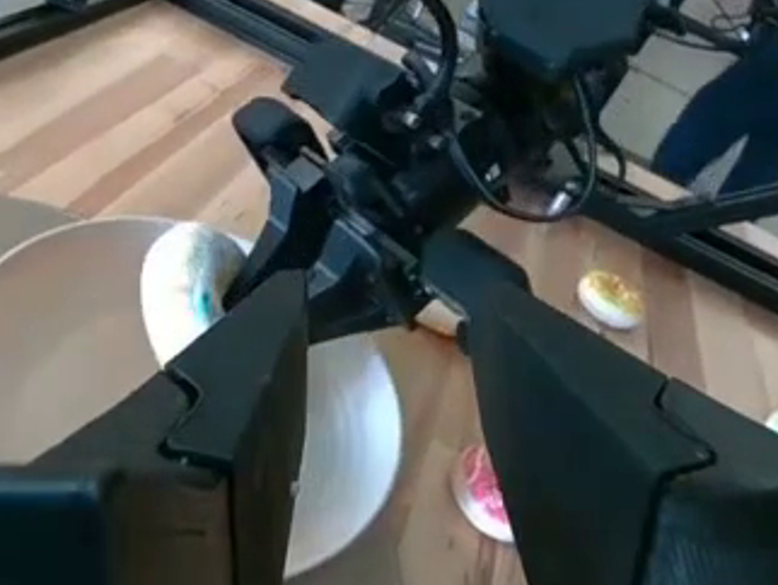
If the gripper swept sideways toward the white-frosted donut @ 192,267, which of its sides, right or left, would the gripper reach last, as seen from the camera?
left
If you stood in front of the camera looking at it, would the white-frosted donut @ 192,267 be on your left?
no
